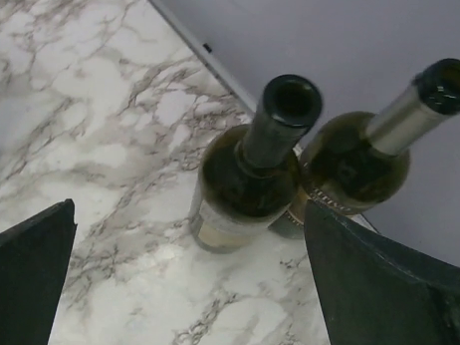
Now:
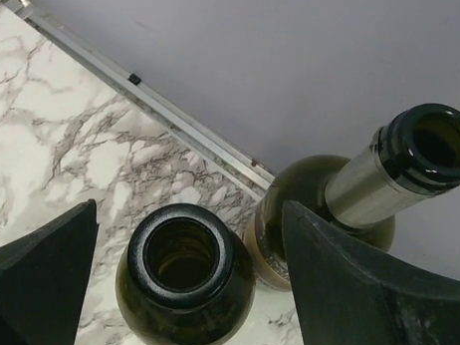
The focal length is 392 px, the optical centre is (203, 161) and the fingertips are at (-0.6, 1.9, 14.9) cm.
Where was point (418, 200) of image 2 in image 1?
[436, 124]
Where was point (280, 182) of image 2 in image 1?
[325, 129]
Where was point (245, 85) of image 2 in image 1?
[306, 65]
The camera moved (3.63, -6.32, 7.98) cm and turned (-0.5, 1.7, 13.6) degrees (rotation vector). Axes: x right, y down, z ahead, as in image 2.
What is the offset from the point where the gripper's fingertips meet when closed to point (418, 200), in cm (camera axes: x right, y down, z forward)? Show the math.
Same point in image 1: (436, 124)
Lens distortion: small
Without the rotation = (436, 124) rotated by (0.5, -1.7, -13.6) degrees = (406, 70)
Shift in y = 70 − 200 = -130 px
Pixels from centre = 70 − 161 = -91 px
Depth = (focal length × move down − pixels from centre × move ahead) / shift = (392 × (-6.32) − (-91) × 7.98) / (-130) = (-2477.44 − (-726.18)) / (-130) = -1751.26 / (-130) = 13.5 cm
Right of the camera = (x − centre x) × depth / focal length = (418 − 203) × 13.5 / 392 = 7.4 cm
Down from the camera = (y − centre y) × depth / focal length = (200 − 161) × 13.5 / 392 = 1.3 cm
From the fingertips = (right, down, depth) − fingertips = (7.4, 1.3, 13.5) − (-0.6, 1.9, 14.9) = (8.0, -0.6, -1.4) cm
Is that point where the fingertips would close? no
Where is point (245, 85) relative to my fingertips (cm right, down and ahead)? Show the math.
Same point in image 1: (306, 65)
Lens distortion: small
Without the rotation = (306, 65) rotated by (0.5, -1.7, -13.6) degrees = (268, 42)
Shift in y = 42 − 85 = -43 px
Pixels from centre = 42 − 161 = -119 px
Depth = (focal length × move down − pixels from centre × move ahead) / shift = (392 × (-6.32) − (-119) × 7.98) / (-43) = (-2477.44 − (-949.62)) / (-43) = -1527.82 / (-43) = 35.5 cm
Right of the camera = (x − centre x) × depth / focal length = (245 − 203) × 35.5 / 392 = 3.8 cm
Down from the camera = (y − centre y) × depth / focal length = (85 − 161) × 35.5 / 392 = -6.9 cm
From the fingertips = (right, down, depth) − fingertips = (3.8, -6.9, 35.5) − (-0.6, 1.9, 14.9) = (4.4, -8.8, 20.6) cm
Is that point where the fingertips would close? no
